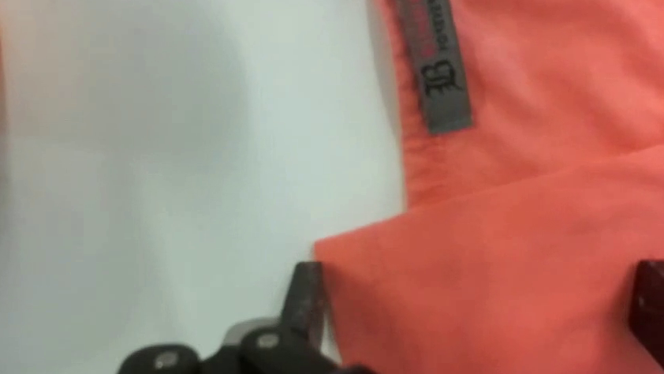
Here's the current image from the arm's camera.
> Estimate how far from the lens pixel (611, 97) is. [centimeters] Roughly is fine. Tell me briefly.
Pixel (611, 97) has a depth from the camera of 16 cm.
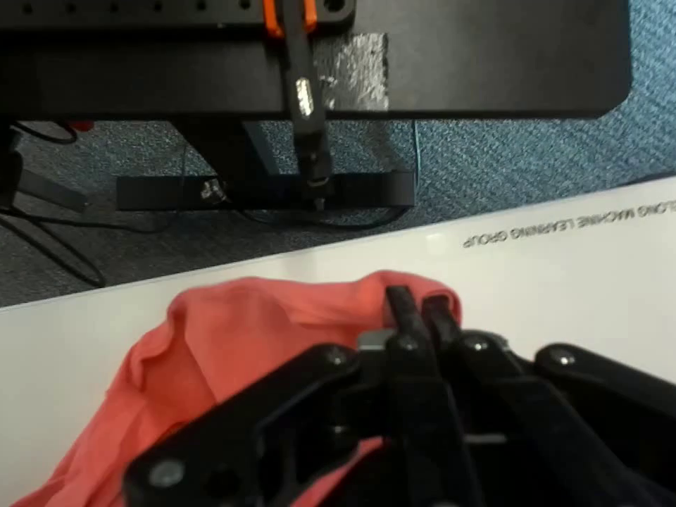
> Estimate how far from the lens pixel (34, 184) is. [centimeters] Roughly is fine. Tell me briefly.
Pixel (34, 184) has a depth from the camera of 42 cm.
